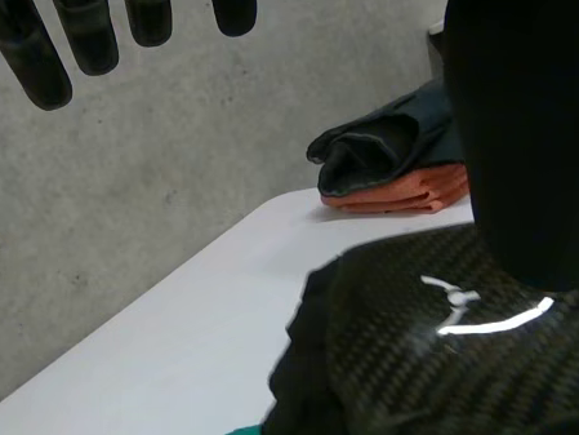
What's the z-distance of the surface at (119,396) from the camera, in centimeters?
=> 48.7 centimeters
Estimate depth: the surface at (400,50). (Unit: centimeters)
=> 152.9 centimeters
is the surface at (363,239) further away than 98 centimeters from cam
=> no
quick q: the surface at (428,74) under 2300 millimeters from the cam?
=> yes
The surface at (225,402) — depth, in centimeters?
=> 41.5 centimeters
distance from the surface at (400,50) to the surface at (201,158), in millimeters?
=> 891 millimeters
